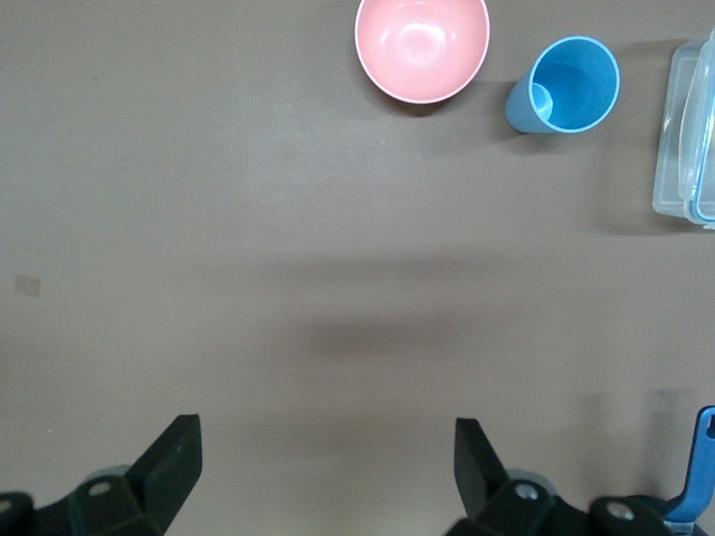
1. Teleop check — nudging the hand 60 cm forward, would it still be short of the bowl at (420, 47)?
No
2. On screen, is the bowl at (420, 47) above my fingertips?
Yes
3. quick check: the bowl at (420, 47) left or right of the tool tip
Right
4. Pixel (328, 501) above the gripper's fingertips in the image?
No
